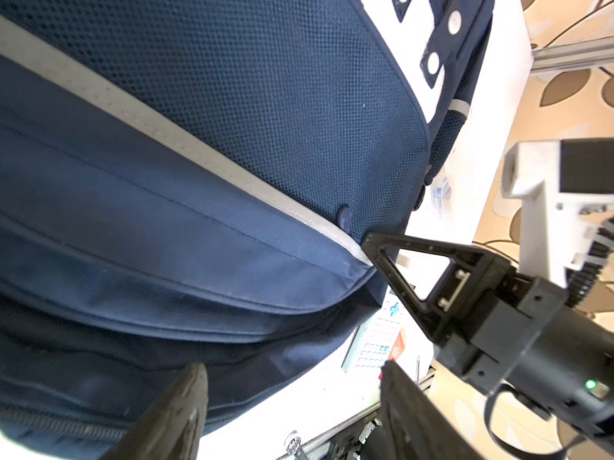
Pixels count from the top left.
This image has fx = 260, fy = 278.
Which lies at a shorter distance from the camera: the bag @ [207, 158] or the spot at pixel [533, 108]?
The bag @ [207, 158]
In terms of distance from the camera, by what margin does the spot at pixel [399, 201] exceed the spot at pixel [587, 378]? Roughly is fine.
About 81 mm
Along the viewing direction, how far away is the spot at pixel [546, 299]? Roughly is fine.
About 150 mm
